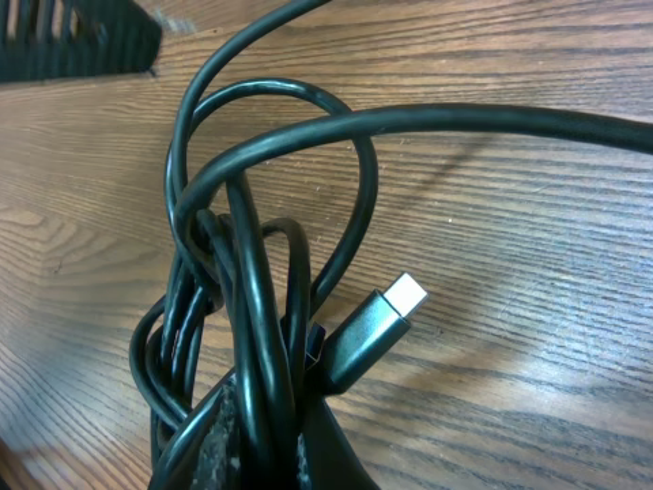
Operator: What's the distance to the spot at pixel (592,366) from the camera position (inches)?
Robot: 6.0
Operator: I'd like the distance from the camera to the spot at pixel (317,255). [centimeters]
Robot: 22.1
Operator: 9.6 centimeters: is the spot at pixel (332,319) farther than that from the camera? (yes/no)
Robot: Yes.
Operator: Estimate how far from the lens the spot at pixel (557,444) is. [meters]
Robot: 0.153
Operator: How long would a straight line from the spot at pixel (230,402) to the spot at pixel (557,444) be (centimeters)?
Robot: 12.7
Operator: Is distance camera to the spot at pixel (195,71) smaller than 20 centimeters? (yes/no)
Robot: No.
